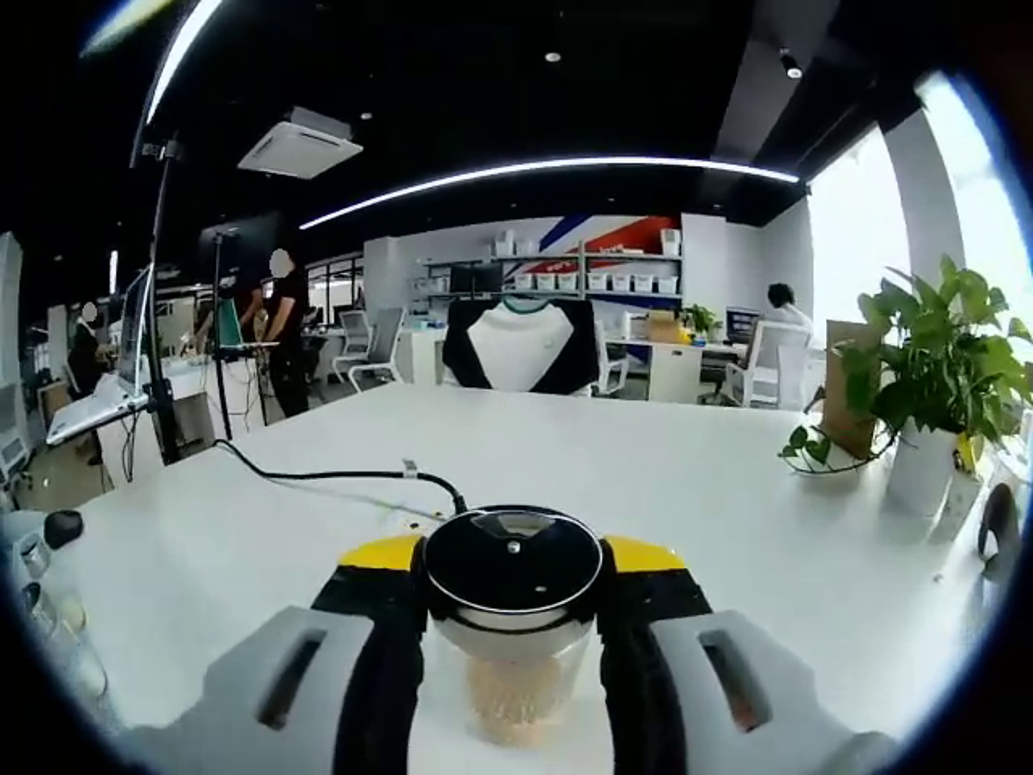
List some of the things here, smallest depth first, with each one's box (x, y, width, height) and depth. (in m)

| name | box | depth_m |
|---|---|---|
| black computer monitor | [199, 213, 83, 66] | 1.283 |
| white office chair | [721, 320, 89, 87] | 1.609 |
| white ceiling air conditioner | [239, 108, 124, 71] | 1.896 |
| white office chair | [332, 308, 73, 84] | 2.087 |
| brown cardboard box | [649, 310, 35, 34] | 2.443 |
| green potted plant | [680, 304, 41, 35] | 2.508 |
| white office chair | [331, 310, 42, 71] | 3.332 |
| white storage bin | [660, 229, 21, 28] | 3.965 |
| white storage bin | [633, 273, 21, 21] | 4.173 |
| white storage bin | [588, 271, 22, 20] | 4.450 |
| white storage bin | [536, 273, 21, 18] | 4.813 |

